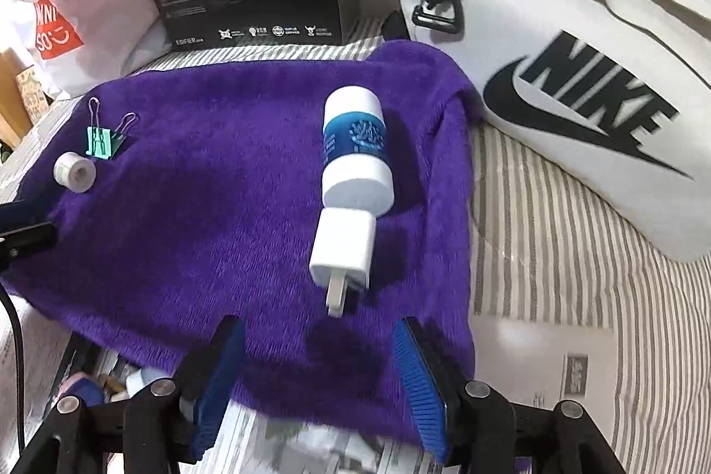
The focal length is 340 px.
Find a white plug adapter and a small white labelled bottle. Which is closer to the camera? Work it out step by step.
White plug adapter: pixel (342, 250), depth ~ 14.0 cm
Small white labelled bottle: pixel (357, 139), depth ~ 16.1 cm
Comparison: 14.0 < 16.1
Closer to the camera: white plug adapter
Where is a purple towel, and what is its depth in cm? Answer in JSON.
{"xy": [231, 204], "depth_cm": 19.4}
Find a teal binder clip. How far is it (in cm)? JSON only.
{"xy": [103, 139], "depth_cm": 23.2}
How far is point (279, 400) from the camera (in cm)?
11.2
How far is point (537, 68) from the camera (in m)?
0.143
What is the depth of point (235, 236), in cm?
18.2
